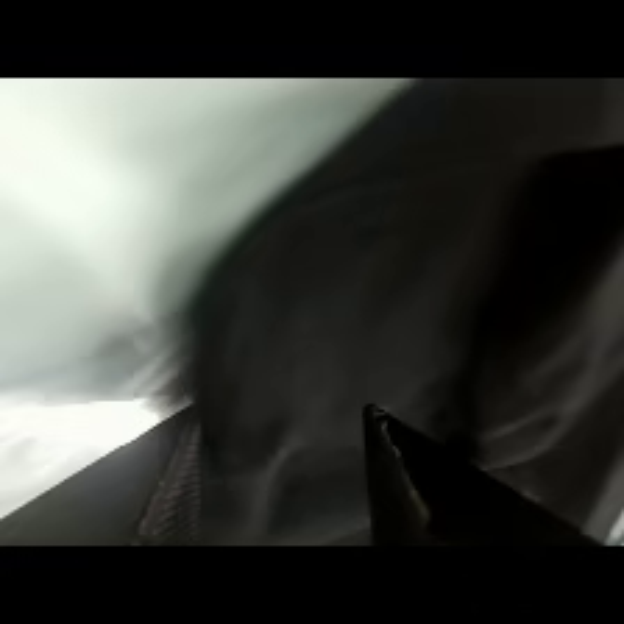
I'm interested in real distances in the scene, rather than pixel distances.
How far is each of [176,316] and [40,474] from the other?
52mm

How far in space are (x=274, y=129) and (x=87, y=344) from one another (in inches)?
2.43

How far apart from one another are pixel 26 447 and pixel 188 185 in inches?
2.84

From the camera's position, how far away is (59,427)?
0.157 meters

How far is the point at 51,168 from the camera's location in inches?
4.76

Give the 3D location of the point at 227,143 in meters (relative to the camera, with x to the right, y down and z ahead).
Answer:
(-0.013, -0.037, 0.138)

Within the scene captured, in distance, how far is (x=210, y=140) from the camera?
135 mm

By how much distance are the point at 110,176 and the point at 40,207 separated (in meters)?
0.014

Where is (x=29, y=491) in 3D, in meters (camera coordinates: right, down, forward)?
(-0.064, 0.041, 0.163)

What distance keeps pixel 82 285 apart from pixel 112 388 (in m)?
0.031

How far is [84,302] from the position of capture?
0.463 ft

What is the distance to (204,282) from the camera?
156mm

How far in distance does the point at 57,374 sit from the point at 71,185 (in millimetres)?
45

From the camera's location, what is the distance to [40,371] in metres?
0.145

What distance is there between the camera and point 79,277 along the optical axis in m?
0.137

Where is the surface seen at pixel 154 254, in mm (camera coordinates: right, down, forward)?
(-29, -15, 144)

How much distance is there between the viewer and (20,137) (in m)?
0.115

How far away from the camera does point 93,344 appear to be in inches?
5.84
